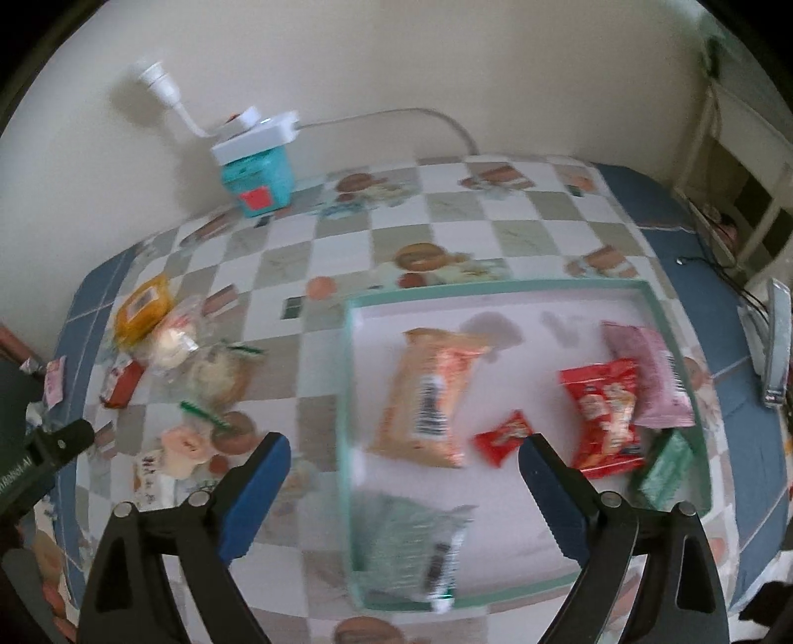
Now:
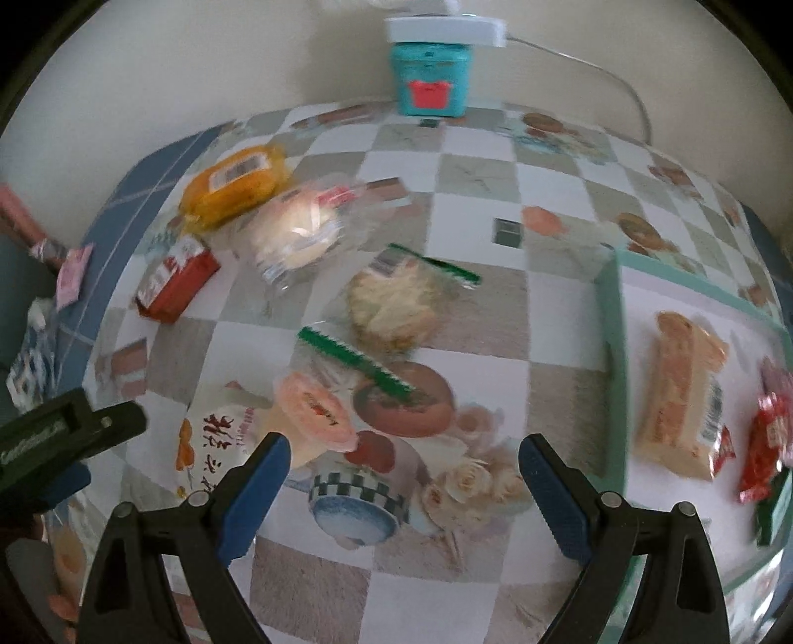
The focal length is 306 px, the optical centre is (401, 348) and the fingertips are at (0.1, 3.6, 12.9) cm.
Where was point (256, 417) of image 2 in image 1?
[165, 453]
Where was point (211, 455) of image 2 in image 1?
[147, 479]
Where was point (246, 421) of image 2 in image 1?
[161, 456]
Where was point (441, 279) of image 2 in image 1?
[238, 359]
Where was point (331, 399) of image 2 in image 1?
[197, 438]
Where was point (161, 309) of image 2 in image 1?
[116, 402]
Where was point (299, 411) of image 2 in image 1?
[174, 445]
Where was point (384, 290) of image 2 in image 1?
[210, 372]
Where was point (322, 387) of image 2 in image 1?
[194, 432]
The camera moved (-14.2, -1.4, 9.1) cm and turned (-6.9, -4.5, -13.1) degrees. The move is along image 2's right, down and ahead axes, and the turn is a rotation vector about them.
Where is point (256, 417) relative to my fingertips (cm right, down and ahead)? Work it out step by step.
In image 1: (165, 453)
Lens distortion: too large to triangulate
Depth ≈ 14.1 cm
Right of the camera ≈ -7.4 cm
Down from the camera ≈ 3.5 cm
Offset = (right, down, depth) − fingertips = (-7.4, 3.5, 14.1) − (0.1, 3.6, 12.9) = (-7.5, -0.1, 1.2) cm
Between the fingers? no
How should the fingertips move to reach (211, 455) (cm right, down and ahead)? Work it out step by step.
In image 1: (147, 479)
Lens distortion: too large to triangulate
Depth ≈ 13.2 cm
Right of the camera ≈ -10.1 cm
Down from the camera ≈ 5.6 cm
Offset = (right, down, depth) − fingertips = (-10.1, 5.6, 13.2) − (0.1, 3.6, 12.9) = (-10.2, 2.0, 0.3) cm
Between the fingers? no
